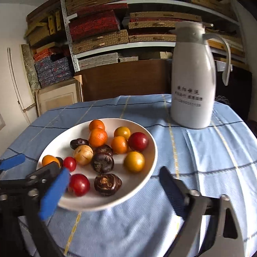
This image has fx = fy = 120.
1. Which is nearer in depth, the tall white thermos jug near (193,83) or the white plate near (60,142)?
Comparing the tall white thermos jug near (193,83) and the white plate near (60,142), the smaller distance from the camera belongs to the tall white thermos jug.
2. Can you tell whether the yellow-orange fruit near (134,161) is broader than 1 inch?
Yes.
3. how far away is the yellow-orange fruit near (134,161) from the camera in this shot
Measured from the camera, the yellow-orange fruit near (134,161) is 7.8 inches away.
